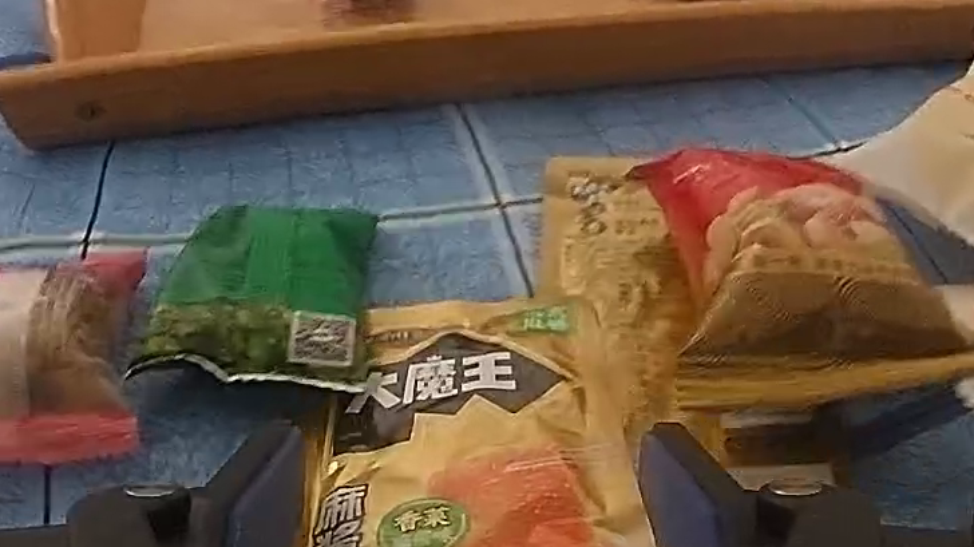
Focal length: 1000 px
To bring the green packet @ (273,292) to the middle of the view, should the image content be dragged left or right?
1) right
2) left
1
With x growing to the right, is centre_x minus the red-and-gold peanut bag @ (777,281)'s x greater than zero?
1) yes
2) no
2
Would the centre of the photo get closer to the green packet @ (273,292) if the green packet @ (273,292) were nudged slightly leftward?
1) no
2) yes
1
